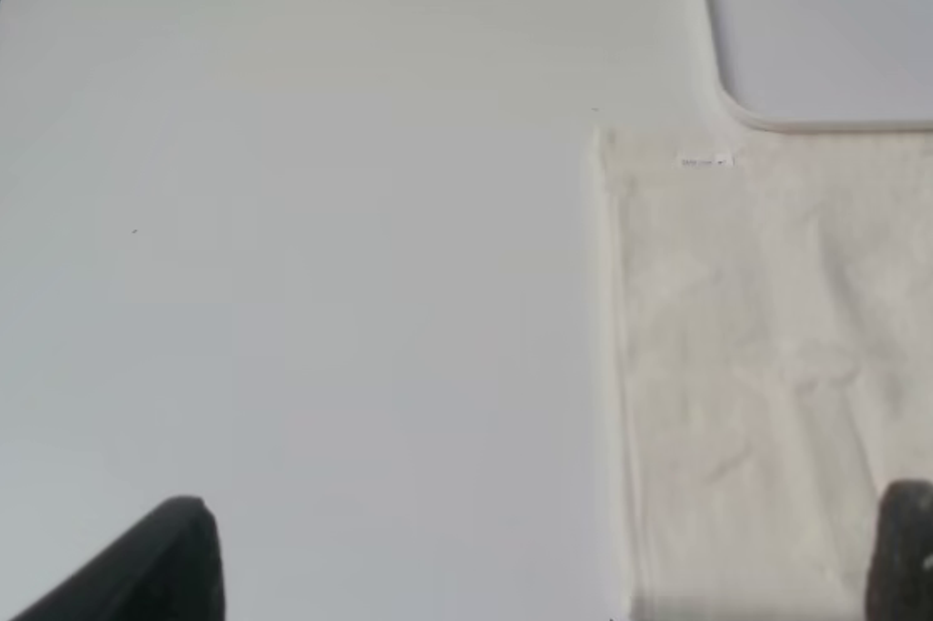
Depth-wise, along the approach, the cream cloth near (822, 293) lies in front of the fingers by 31 centimeters.
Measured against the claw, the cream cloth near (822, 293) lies right.
